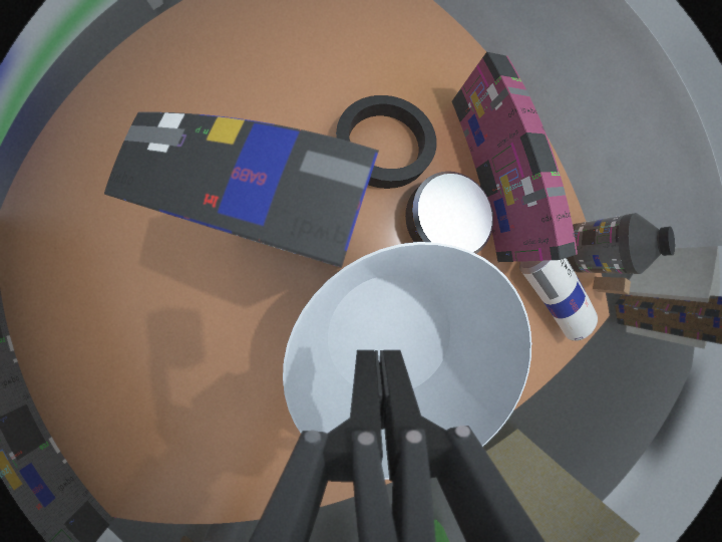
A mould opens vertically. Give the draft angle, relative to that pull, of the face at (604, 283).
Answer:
Around 0 degrees.
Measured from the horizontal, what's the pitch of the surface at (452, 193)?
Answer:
Around 0 degrees.
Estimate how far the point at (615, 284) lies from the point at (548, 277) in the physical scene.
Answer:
Around 159 mm.
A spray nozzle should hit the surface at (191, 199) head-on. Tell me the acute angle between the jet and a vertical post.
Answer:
Around 0 degrees.
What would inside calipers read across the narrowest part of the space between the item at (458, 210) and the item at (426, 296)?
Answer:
Around 15 mm.
